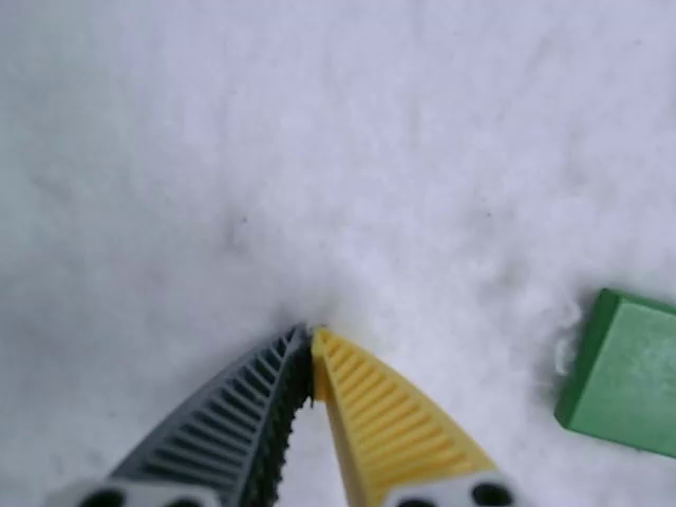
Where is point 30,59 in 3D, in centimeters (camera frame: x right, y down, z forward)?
(-7.2, -4.6, 11.2)

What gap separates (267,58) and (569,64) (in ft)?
0.22

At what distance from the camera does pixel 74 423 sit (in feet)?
0.43

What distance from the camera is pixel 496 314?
120mm

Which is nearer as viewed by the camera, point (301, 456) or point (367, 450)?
point (367, 450)

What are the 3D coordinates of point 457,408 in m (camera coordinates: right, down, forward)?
(0.032, 0.040, 0.126)

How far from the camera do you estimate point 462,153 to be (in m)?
0.11

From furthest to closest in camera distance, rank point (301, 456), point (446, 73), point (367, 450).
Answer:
point (301, 456) → point (446, 73) → point (367, 450)

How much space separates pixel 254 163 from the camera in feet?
0.38

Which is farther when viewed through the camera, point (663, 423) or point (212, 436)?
point (663, 423)

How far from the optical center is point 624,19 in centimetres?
10.5

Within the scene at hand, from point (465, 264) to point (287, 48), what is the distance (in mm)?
66

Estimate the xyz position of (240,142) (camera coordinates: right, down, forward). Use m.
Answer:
(-0.023, -0.027, 0.114)

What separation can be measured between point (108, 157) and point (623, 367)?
0.13 metres

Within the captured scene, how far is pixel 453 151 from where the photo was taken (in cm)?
11.2

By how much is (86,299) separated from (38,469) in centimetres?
5.5

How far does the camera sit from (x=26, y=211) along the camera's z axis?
12.0 centimetres

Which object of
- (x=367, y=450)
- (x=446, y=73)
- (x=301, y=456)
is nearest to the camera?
(x=367, y=450)

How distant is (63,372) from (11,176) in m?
0.05

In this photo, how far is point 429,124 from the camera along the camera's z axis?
11.1 centimetres

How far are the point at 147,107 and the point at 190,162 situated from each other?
0.052ft

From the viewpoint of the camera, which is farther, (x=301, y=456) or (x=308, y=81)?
(x=301, y=456)

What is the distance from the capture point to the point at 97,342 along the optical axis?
0.415ft
